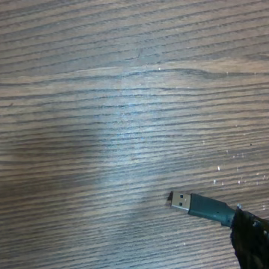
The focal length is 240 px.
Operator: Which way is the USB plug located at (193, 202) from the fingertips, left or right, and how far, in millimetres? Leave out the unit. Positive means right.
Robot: 53
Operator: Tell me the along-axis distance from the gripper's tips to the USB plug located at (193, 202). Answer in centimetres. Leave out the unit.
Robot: 6
